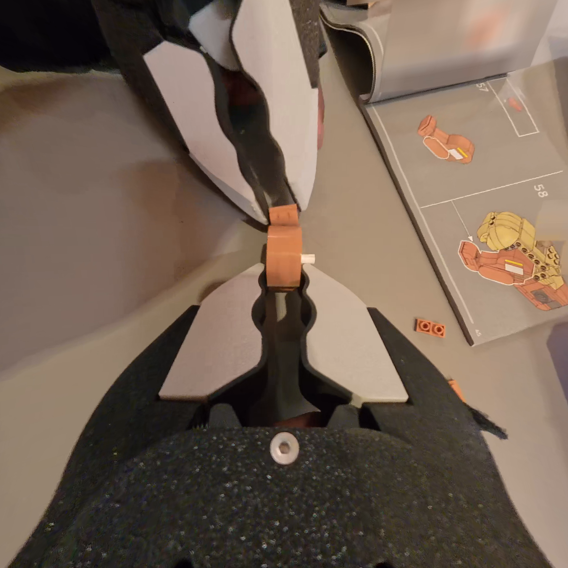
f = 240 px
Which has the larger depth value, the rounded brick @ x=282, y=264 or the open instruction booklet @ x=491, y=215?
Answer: the open instruction booklet
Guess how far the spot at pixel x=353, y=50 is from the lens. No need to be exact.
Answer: 20 centimetres
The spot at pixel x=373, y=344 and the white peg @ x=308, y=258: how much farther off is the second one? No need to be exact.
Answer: 5 centimetres
